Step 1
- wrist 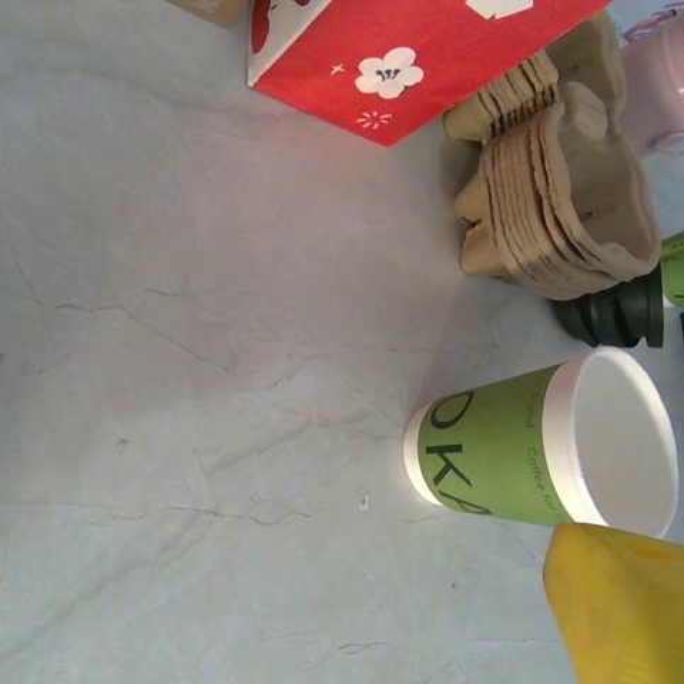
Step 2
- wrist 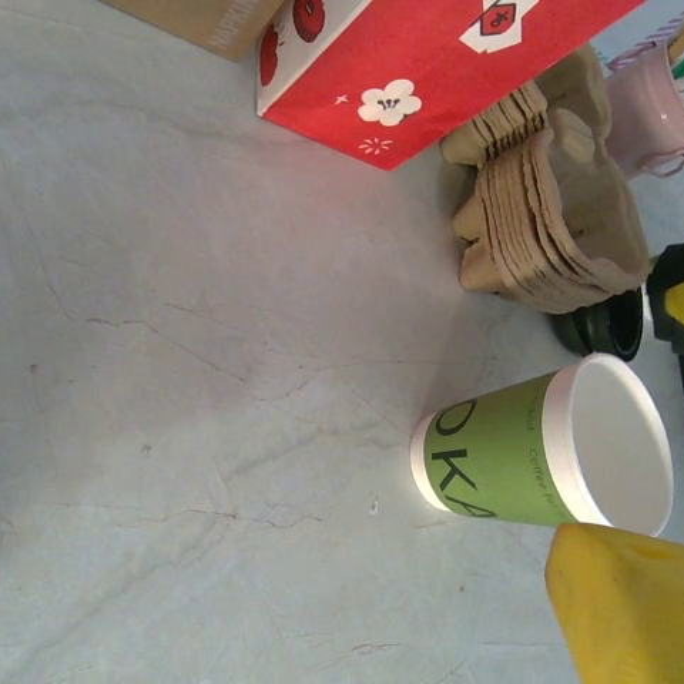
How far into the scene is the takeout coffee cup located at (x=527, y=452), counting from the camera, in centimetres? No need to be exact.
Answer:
26 cm
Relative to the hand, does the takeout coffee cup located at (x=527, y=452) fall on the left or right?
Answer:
Right
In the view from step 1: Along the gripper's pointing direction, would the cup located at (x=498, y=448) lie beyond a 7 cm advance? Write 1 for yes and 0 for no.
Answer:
1
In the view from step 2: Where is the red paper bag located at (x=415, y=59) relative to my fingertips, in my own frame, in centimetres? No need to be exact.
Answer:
8 cm right, 8 cm up, 26 cm forward
